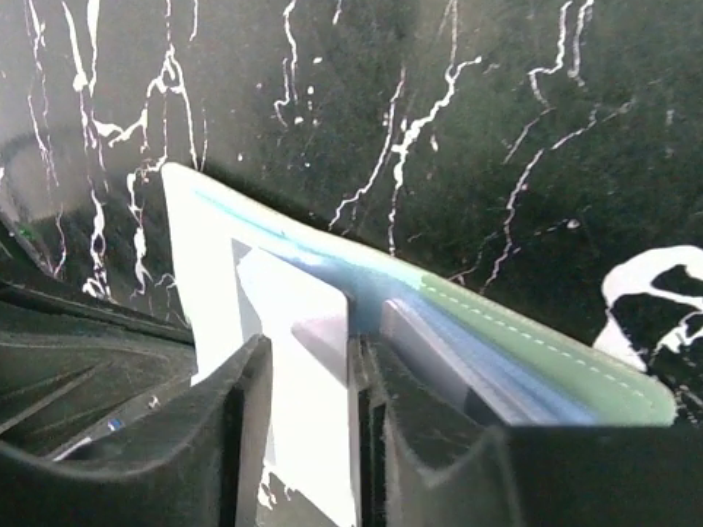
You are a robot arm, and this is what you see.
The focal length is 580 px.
Q1. Pick the nearer of point x=148, y=139 and point x=594, y=127. Answer in JSON.
A1. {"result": "point x=594, y=127"}

Q2. Point x=202, y=48 is how far from the camera? In m, please. Answer in JSON.
A2. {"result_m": 0.16}

Q3. Depth to point x=573, y=320, please. In m, please. Answer in JSON.
A3. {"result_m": 0.11}

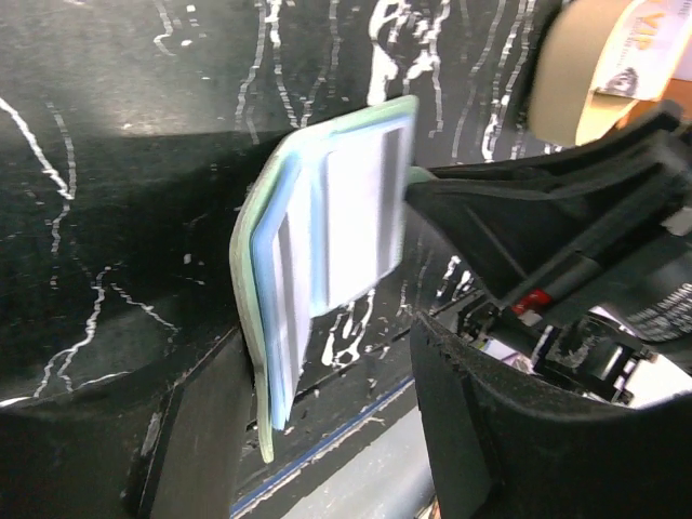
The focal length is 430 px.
Q4. Pick the nearer of point x=372, y=398 and point x=158, y=146. Answer in JSON.
A4. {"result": "point x=158, y=146"}

Q5. Point x=133, y=207 is how far from the camera? In m, please. Answer in JSON.
A5. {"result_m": 0.13}

Q6. Depth to point x=82, y=338, please. In m, please. Answer in JSON.
A6. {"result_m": 0.14}

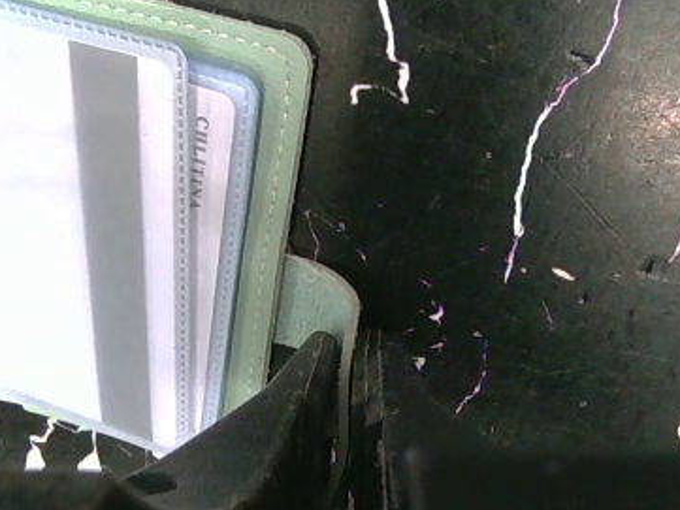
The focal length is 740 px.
Q7. Point x=355, y=123 is how far from the camera? In m, please. Answer in JSON.
A7. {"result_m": 0.13}

Q8. Depth to point x=573, y=328, please. In m, please. Answer in JSON.
A8. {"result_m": 0.14}

